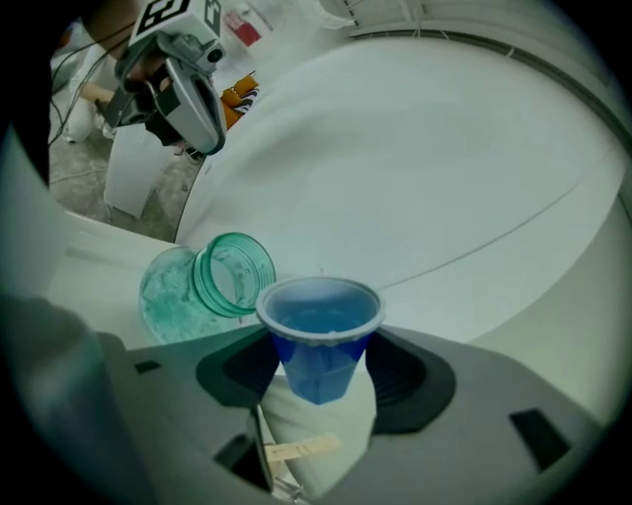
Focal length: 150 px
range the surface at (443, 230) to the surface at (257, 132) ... 84 centimetres
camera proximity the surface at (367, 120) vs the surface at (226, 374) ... The surface at (226, 374)
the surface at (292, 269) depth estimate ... 24 centimetres
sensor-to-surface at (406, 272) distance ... 16 centimetres
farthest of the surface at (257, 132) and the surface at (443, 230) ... The surface at (257, 132)
